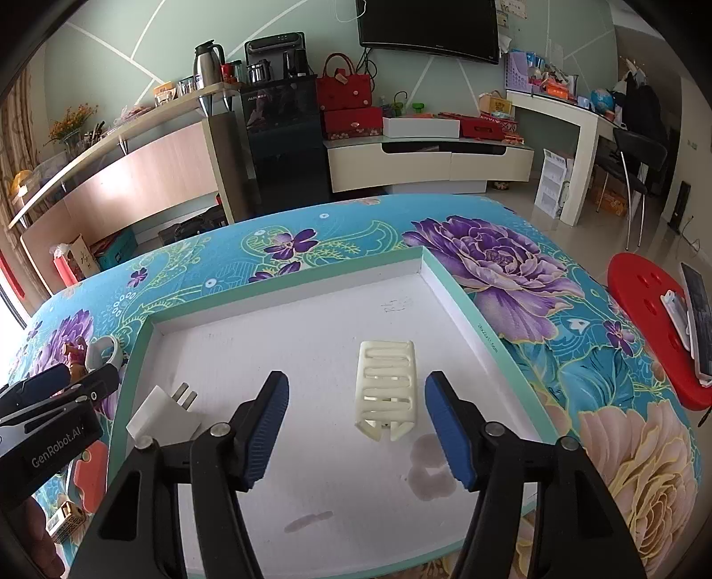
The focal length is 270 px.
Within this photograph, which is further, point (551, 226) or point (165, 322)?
point (551, 226)

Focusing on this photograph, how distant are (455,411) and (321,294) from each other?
7.52 inches

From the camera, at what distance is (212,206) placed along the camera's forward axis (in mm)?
1342

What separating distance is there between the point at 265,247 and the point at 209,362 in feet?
0.550

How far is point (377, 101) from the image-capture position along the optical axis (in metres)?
1.218

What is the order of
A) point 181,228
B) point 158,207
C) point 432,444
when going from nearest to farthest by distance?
point 432,444 < point 181,228 < point 158,207

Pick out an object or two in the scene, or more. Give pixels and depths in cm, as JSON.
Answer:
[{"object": "white charger", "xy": [160, 414], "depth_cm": 13.2}, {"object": "flowered desk", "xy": [511, 267], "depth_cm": 26.2}, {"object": "cream slotted rack", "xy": [387, 385], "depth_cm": 13.3}, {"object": "shallow white tray", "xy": [285, 312], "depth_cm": 24.3}]

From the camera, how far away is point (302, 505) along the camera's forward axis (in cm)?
12.8

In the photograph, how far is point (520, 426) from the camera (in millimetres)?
144

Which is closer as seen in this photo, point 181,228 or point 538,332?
point 538,332

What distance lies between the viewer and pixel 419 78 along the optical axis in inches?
45.85

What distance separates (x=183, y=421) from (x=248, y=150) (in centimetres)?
142.7

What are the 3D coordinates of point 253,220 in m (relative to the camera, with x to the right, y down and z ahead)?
(-0.154, -0.132, 0.383)

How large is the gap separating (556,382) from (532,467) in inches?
6.08

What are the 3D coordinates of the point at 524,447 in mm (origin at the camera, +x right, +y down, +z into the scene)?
(50, 42, 62)

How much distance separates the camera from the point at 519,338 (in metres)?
0.198

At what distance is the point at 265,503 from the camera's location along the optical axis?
12.8 centimetres

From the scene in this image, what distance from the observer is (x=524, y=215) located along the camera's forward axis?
50.17 inches
